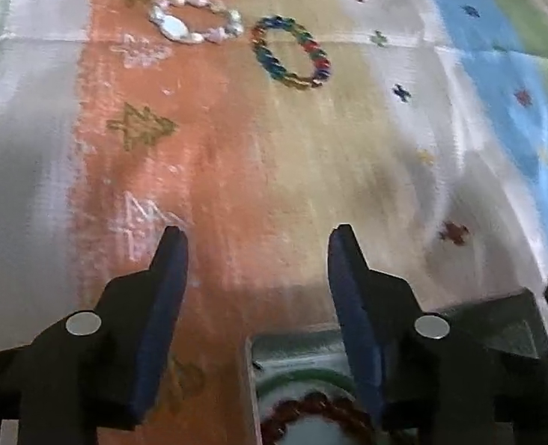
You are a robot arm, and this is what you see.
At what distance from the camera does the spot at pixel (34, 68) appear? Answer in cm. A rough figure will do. 26 cm.
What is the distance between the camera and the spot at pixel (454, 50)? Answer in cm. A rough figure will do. Around 37 cm.
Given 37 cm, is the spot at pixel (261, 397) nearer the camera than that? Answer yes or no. Yes
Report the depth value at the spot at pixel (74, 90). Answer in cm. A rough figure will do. About 26 cm from the camera.
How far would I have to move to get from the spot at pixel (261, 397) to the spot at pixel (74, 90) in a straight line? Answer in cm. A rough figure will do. I'd say 21 cm.
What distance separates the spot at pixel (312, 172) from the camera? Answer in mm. Roughly 282 mm.
